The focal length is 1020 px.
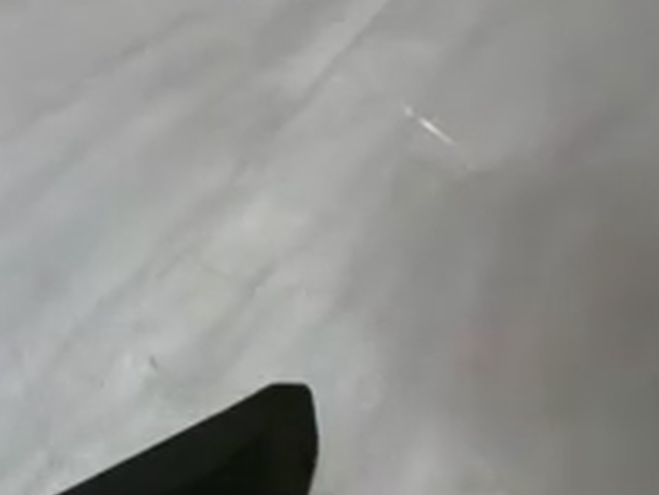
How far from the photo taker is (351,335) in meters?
0.117

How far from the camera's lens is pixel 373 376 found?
11.6 cm

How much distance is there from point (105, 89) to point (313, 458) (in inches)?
1.94

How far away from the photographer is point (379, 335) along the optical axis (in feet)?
0.386

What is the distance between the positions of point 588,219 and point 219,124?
4.6 centimetres

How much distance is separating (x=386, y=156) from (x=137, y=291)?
0.033 metres

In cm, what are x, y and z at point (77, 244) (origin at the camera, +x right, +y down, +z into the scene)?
(-2.6, 0.0, 11.8)

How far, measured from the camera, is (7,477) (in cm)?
10.7

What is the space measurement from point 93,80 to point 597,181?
0.203 ft

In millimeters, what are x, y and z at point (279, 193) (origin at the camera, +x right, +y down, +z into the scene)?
(-5, -6, 123)

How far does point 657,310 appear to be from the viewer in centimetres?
12.3

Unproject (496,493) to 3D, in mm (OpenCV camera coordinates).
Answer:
(19, 27, 112)

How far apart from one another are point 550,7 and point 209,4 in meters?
0.045

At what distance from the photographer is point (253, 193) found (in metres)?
0.123

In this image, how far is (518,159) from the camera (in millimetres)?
130

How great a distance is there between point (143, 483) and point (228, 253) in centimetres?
3.8

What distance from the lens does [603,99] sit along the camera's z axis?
0.444ft

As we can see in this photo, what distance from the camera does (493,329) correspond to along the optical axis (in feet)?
0.393
